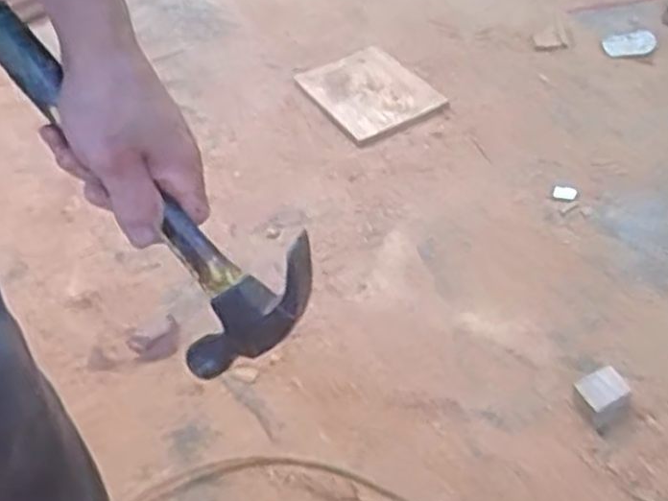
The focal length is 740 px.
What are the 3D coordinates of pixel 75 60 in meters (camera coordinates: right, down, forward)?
(-0.143, -0.109, 0.455)

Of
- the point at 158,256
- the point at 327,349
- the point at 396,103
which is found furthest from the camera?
the point at 396,103

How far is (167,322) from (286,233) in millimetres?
234

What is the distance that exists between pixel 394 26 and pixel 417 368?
1011 mm

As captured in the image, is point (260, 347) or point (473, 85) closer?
point (260, 347)

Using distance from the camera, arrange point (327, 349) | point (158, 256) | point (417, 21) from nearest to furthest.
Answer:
point (327, 349) → point (158, 256) → point (417, 21)

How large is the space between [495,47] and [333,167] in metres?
0.52

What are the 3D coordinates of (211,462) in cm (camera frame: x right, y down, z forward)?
(-14.4, 26.2, 100.6)

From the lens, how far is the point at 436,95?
143.2 centimetres

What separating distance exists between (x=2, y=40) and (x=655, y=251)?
909 mm

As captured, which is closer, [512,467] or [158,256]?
[512,467]

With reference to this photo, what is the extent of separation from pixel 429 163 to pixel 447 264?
0.26 meters

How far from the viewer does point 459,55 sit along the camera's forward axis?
5.278 ft

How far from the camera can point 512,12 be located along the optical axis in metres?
1.72

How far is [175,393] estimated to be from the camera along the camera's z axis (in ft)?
3.59

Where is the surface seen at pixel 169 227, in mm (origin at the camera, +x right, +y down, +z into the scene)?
(-102, -16, 510)

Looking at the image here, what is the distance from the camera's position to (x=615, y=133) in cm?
129.9

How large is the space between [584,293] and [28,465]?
2.431 ft

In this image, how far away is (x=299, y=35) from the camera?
1799 mm

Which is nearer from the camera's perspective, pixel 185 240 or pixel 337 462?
pixel 185 240

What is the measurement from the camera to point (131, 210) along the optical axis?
49.1 centimetres

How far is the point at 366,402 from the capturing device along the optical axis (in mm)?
1011

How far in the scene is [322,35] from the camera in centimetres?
177.7
